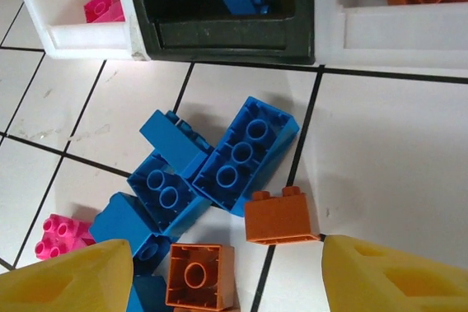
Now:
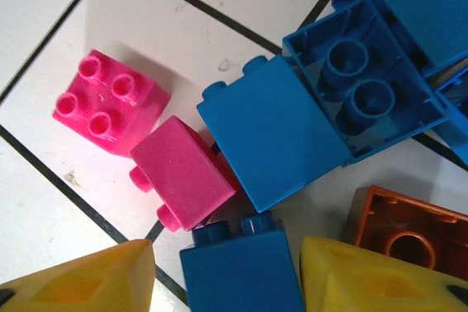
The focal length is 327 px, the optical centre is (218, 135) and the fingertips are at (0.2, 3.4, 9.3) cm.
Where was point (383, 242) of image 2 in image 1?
[185, 272]
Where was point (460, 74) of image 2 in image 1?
[200, 172]
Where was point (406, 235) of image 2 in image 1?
[192, 264]
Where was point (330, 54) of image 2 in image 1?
[148, 181]
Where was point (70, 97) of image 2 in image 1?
[40, 244]
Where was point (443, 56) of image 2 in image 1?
[181, 169]
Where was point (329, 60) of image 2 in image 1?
[148, 184]
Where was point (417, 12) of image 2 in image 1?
[169, 151]
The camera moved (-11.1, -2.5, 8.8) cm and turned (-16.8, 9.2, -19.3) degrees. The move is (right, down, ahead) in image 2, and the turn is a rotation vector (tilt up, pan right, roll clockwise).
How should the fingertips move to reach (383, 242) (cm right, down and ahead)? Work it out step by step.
Same point in image 1: (185, 272)
Lens distortion: small
Corrected for the turn = (185, 272) rotated by (16.8, -9.2, 19.3) degrees = (108, 147)
Parallax in x = 108 − 383 = -275 px
Pixels from centre = 108 − 218 = -110 px
Depth = (focal length × move right − pixels from centre × move ahead) ÷ parallax = (327 × (-11.1) − (-110) × 8.8) ÷ (-275) = (-3629.7 − (-968)) ÷ (-275) = -2661.7 ÷ (-275) = 9.7 cm
Right of the camera = (x − centre x) × depth ÷ focal length = (383 − 218) × 9.7 ÷ 327 = 4.9 cm
Down from the camera = (y − centre y) × depth ÷ focal length = (242 − 135) × 9.7 ÷ 327 = 3.2 cm
Offset = (right, down, depth) − fingertips = (4.9, 3.2, 9.7) − (0.2, 3.4, 9.3) = (4.7, -0.2, 0.4) cm
Is that point where the fingertips would close? maybe
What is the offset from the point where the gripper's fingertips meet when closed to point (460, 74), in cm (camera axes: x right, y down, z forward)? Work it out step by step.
Same point in image 1: (200, 172)
Lens distortion: small
Corrected for the turn = (200, 172) rotated by (16.8, -9.2, 19.3) degrees = (151, 59)
Parallax in x = 151 − 460 = -309 px
Pixels from centre = 151 − 218 = -67 px
Depth = (focal length × move right − pixels from centre × move ahead) ÷ parallax = (327 × (-11.1) − (-67) × 8.8) ÷ (-309) = (-3629.7 − (-589.6)) ÷ (-309) = -3040.1 ÷ (-309) = 9.8 cm
Right of the camera = (x − centre x) × depth ÷ focal length = (460 − 218) × 9.8 ÷ 327 = 7.3 cm
Down from the camera = (y − centre y) × depth ÷ focal length = (74 − 135) × 9.8 ÷ 327 = -1.8 cm
Offset = (right, down, depth) − fingertips = (7.3, -1.8, 9.8) − (0.2, 3.4, 9.3) = (7.1, -5.2, 0.5) cm
Is that point where the fingertips would close? no
